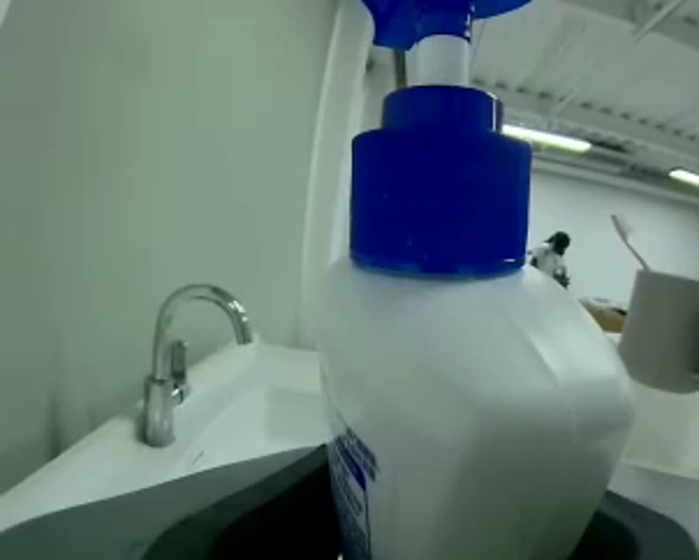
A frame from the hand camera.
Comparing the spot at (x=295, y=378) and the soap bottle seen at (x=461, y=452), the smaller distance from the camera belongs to the soap bottle seen at (x=461, y=452).
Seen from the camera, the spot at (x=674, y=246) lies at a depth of 139 in.
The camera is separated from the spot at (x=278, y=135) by 52 in.
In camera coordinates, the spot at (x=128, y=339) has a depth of 27 in.
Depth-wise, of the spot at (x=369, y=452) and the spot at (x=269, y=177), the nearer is the spot at (x=369, y=452).
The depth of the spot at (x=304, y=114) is 62 in.
